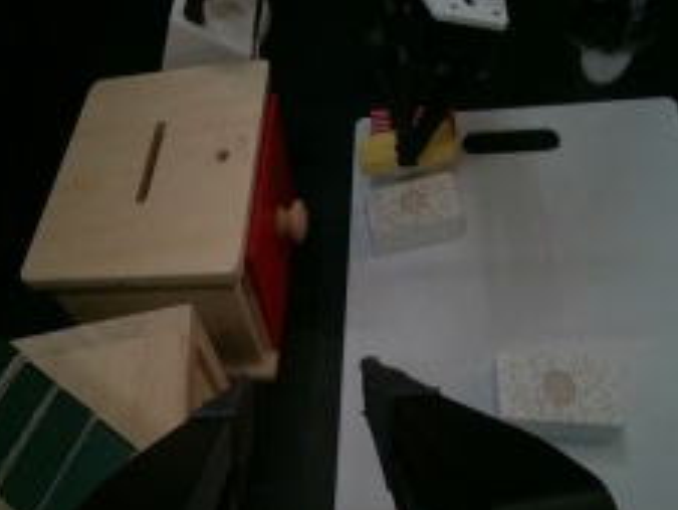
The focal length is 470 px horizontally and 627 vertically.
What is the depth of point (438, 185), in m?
0.362
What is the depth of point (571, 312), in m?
0.326
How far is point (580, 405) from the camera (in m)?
0.282
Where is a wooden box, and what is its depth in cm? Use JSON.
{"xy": [170, 188], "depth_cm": 30.0}
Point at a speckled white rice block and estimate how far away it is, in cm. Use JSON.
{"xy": [426, 209], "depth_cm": 35.6}
